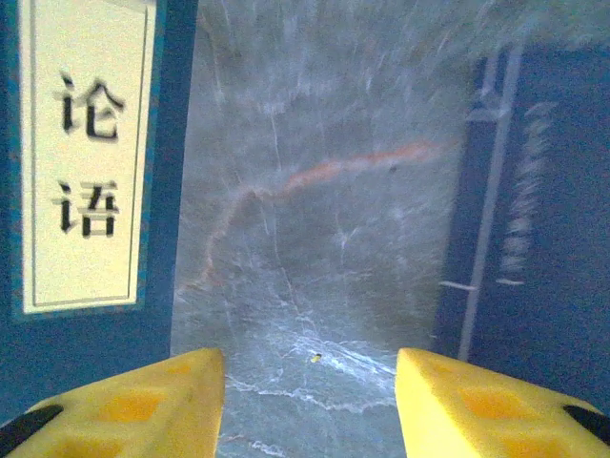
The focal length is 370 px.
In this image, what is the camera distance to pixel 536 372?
0.326 ft

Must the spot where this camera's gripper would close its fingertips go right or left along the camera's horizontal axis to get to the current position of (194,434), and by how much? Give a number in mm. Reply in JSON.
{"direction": "left", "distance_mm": 23}

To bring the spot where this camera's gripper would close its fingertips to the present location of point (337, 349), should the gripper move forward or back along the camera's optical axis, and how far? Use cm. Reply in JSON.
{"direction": "forward", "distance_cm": 4.0}

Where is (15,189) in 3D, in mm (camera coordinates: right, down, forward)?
(-76, -9, 96)

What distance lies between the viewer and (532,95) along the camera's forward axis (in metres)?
0.098

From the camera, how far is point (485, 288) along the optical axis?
0.344 ft

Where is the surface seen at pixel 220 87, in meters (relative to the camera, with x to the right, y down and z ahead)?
(-0.036, -0.057, 0.153)

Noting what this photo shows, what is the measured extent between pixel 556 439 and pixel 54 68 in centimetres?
13.0

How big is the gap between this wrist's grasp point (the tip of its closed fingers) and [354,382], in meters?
0.045

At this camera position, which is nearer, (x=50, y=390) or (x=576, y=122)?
(x=576, y=122)

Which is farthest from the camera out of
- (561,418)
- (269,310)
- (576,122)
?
(269,310)

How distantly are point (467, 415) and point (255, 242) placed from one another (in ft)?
0.332

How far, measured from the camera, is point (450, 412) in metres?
0.062

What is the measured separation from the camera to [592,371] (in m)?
0.094

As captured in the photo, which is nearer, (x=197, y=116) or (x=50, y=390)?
(x=50, y=390)

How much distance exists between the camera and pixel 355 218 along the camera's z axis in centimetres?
12.9

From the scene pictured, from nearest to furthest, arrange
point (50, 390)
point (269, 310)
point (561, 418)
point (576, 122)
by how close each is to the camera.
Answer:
point (561, 418) → point (576, 122) → point (50, 390) → point (269, 310)

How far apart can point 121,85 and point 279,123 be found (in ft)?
0.184

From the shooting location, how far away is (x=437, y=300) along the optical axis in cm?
11.2

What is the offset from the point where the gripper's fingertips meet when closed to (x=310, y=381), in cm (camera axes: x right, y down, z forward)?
(0.0, 2.3, 4.5)

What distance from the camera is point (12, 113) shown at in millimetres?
91

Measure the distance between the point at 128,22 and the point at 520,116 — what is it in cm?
10.8

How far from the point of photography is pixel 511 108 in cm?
10.1

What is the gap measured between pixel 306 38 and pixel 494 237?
0.094 metres

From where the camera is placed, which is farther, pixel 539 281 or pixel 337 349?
pixel 337 349

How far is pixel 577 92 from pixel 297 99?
8.5cm

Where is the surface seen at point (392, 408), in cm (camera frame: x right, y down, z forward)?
(2.8, 6.2, 12.5)
